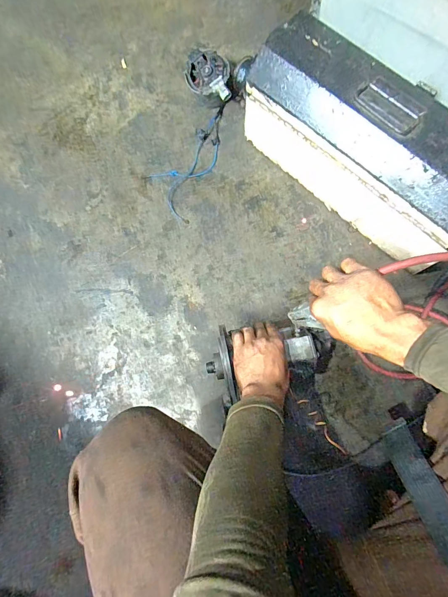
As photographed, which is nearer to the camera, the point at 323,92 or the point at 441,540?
the point at 441,540

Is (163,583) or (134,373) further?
(134,373)

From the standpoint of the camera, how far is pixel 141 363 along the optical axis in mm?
658

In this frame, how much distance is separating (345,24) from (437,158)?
32.5 centimetres

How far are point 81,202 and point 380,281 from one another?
0.651 m

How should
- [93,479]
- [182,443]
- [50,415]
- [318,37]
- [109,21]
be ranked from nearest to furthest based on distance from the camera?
[93,479], [182,443], [318,37], [50,415], [109,21]

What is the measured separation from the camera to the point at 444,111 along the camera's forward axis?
1.721ft

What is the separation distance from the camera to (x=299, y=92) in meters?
0.568

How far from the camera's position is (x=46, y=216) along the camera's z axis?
2.393 ft

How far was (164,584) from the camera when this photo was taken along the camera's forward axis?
10.71 inches

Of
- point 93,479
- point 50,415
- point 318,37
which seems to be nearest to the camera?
point 93,479

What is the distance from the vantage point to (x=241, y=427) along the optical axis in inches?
14.06

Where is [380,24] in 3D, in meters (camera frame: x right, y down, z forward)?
(0.276, -0.482, 0.576)

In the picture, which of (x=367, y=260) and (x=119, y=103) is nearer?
(x=367, y=260)

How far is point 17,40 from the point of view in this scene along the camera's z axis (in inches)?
33.90

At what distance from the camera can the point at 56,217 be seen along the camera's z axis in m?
0.727

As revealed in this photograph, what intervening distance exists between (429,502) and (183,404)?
0.426 metres

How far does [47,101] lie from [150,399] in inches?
29.94

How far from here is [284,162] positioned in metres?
0.722

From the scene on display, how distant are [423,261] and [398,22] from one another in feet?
1.512

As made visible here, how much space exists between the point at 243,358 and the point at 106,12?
3.274ft

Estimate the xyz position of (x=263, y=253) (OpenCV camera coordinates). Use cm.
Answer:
(8.5, -9.7, 70.3)

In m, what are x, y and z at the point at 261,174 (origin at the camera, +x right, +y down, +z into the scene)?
(0.086, -0.283, 0.744)
